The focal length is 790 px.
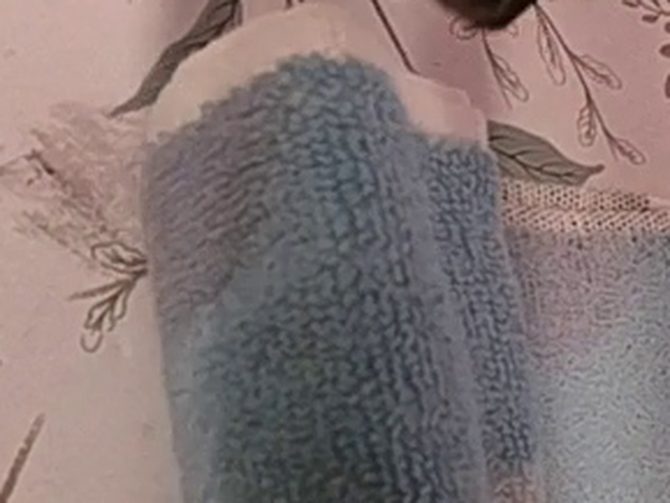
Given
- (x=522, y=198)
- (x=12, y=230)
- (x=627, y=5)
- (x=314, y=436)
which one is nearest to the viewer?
(x=314, y=436)

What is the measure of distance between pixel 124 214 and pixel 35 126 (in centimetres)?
1.9

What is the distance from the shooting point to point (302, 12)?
0.081m

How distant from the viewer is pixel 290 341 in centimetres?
7.2

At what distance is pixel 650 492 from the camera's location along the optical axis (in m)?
0.136

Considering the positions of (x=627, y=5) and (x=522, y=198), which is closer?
(x=522, y=198)

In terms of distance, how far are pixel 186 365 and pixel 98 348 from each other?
0.103 feet

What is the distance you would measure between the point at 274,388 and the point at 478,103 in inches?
3.81

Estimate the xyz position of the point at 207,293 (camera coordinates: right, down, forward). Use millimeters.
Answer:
(-13, 4, 78)

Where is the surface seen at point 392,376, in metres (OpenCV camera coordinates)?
(0.005, 0.011, 0.071)

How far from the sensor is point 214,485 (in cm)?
7.3

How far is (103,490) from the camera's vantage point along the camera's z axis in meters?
0.101

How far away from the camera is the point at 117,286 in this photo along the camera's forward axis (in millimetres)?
109

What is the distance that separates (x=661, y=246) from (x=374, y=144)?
4.11 inches

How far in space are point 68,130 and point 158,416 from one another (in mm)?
44

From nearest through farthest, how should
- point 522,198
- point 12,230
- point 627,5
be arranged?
1. point 12,230
2. point 522,198
3. point 627,5

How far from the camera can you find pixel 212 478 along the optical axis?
74 millimetres

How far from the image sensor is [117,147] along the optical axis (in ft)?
0.376

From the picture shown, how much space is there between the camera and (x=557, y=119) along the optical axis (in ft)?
0.535

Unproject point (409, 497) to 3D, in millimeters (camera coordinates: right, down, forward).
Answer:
(7, 22, 69)

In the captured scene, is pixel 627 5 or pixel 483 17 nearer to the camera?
pixel 483 17

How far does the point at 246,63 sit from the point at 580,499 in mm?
93

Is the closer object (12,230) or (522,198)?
(12,230)
